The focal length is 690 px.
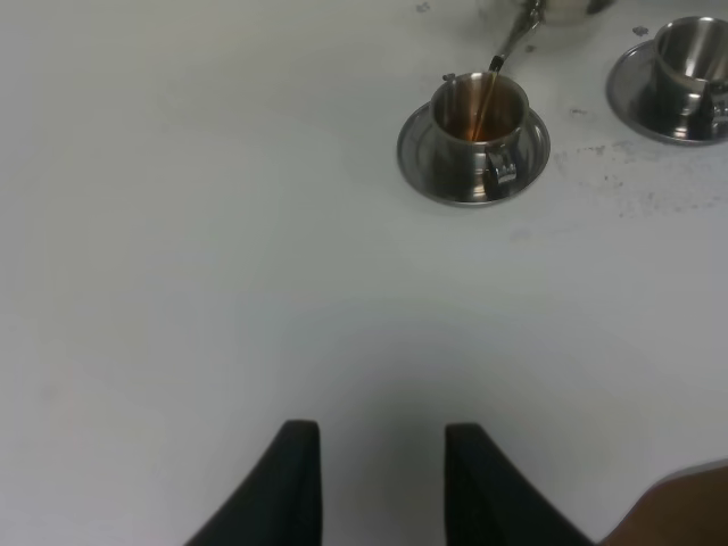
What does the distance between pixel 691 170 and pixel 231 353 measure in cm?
30.0

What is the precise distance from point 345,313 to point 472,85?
16.5 cm

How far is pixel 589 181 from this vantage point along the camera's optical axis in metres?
0.43

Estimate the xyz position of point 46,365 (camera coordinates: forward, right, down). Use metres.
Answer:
(0.402, -0.187, 0.051)

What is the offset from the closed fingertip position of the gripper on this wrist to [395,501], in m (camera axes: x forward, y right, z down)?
(0.218, 0.009, 0.080)

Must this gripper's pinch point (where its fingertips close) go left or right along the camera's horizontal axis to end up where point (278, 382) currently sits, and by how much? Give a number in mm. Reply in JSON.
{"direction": "left", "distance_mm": 54}

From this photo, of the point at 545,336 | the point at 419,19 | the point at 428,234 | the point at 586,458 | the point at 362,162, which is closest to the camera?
the point at 586,458

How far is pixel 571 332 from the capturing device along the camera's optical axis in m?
0.38

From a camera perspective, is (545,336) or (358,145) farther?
(358,145)

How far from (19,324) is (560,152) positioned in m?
0.35

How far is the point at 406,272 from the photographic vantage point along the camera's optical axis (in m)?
0.41

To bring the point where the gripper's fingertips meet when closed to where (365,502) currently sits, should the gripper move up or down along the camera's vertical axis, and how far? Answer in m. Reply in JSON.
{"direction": "down", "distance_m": 0.081}

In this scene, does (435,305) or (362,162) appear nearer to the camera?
(435,305)

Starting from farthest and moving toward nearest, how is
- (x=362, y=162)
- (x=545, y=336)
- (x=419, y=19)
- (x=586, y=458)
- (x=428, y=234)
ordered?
(x=419, y=19) > (x=362, y=162) > (x=428, y=234) > (x=545, y=336) > (x=586, y=458)

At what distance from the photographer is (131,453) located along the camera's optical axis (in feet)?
1.21

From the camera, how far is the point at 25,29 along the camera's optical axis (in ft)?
1.87

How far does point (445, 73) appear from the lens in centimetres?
49.6

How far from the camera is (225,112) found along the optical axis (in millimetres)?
497

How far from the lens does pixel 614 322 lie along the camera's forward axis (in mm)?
380

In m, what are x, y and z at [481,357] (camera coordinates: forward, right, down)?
(0.377, 0.061, 0.044)

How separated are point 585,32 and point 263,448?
0.37 m

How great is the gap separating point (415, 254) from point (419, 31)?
0.659ft

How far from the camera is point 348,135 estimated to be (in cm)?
47.4

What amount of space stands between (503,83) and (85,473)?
12.82 inches

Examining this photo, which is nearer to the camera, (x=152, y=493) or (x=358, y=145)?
(x=152, y=493)

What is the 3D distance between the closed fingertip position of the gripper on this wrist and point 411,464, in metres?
0.24

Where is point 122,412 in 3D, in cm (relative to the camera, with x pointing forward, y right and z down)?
(38.2, -13.6, 7.4)
